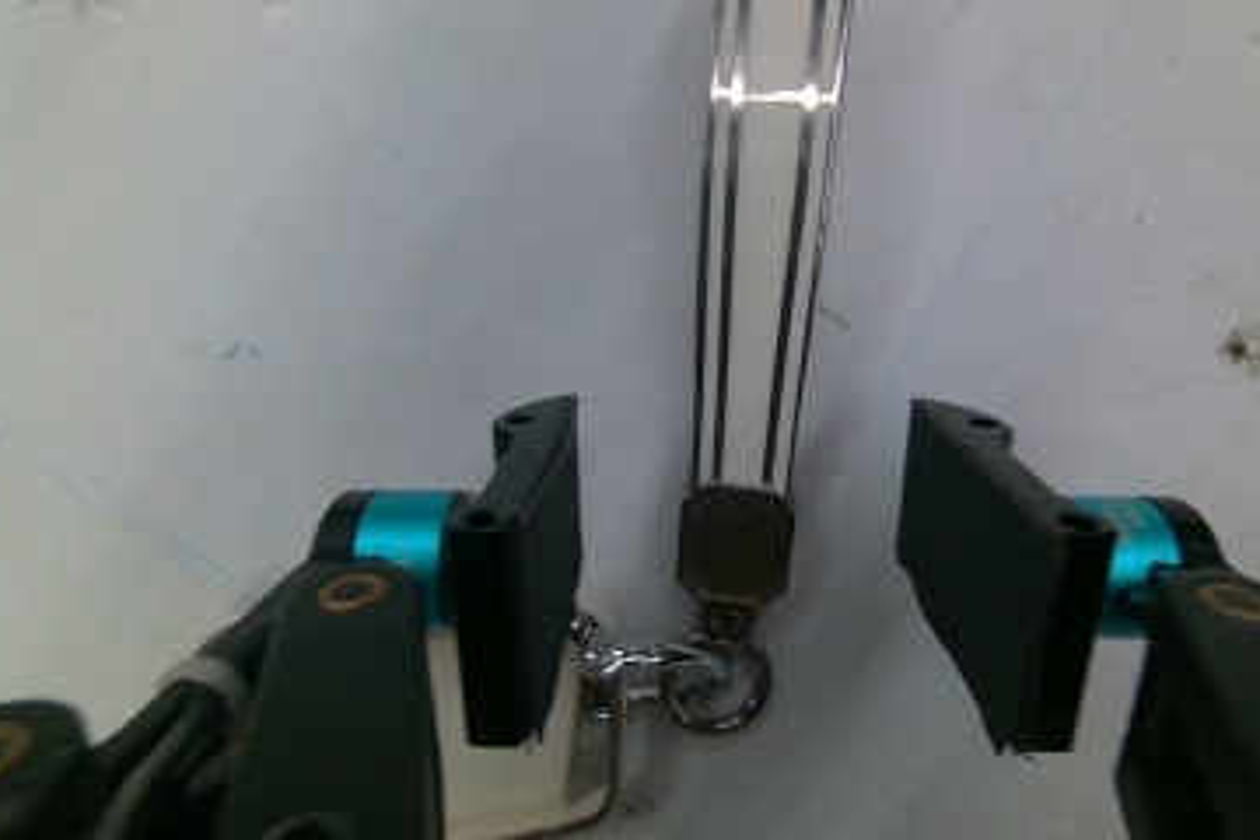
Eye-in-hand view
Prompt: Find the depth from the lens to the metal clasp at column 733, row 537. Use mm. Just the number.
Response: 109

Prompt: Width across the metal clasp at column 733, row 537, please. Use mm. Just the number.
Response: 16

